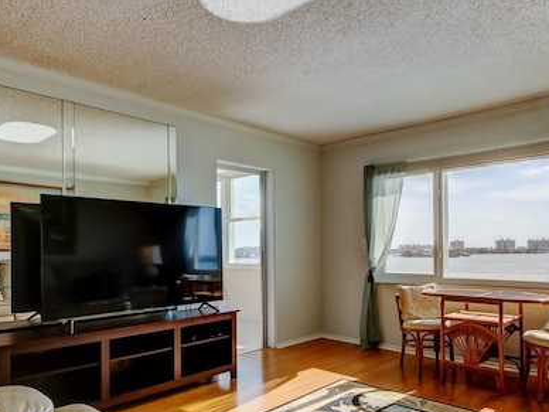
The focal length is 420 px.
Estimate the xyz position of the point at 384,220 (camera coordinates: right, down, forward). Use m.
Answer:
(1.29, 0.17, 4.86)

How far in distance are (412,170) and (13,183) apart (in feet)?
12.4

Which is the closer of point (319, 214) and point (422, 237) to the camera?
point (422, 237)

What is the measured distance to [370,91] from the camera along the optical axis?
12.1 ft

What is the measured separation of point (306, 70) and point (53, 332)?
2.65m

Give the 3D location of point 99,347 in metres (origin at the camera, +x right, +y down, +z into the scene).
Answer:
(-1.25, 1.02, 3.01)

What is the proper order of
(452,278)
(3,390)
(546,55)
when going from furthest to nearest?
1. (452,278)
2. (546,55)
3. (3,390)

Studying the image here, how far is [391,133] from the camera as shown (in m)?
4.93

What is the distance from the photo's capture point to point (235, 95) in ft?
12.4

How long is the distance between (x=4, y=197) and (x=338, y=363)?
3246mm

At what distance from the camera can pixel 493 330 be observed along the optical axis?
3.41m

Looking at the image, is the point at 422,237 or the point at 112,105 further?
the point at 422,237

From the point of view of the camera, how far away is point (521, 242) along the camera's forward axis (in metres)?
3.96

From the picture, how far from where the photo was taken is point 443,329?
11.8ft

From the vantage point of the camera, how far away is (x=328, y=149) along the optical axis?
560 cm

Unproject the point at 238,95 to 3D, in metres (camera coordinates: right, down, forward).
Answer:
(-0.31, -0.96, 3.79)

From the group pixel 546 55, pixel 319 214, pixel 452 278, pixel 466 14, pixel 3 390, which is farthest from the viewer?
pixel 319 214

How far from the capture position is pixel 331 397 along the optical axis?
3.19 metres

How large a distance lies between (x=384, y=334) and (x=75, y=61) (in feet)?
13.4

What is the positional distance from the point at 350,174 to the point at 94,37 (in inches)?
133

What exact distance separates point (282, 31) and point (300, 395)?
8.67 ft

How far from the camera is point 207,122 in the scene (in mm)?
4395
